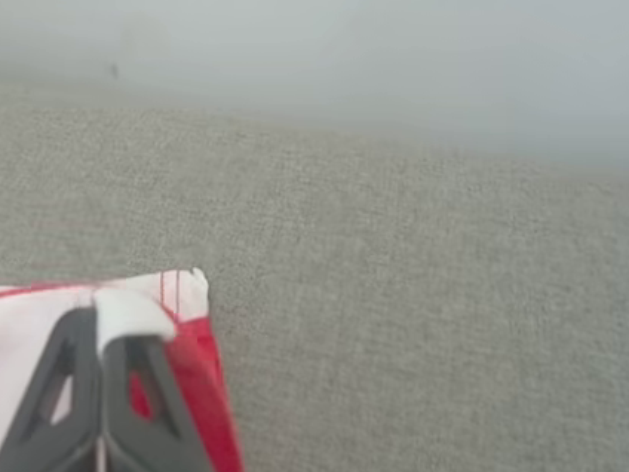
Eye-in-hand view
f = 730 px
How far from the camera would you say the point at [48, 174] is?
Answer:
28.5cm
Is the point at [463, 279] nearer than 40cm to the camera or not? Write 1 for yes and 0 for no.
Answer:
1
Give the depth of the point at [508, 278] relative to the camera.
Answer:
26.8cm
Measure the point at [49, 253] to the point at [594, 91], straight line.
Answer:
32.0cm
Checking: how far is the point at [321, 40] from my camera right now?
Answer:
45.1cm
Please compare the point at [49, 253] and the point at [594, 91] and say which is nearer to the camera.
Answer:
the point at [49, 253]
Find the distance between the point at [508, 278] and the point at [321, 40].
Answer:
23.1cm
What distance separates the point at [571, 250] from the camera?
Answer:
28.2cm
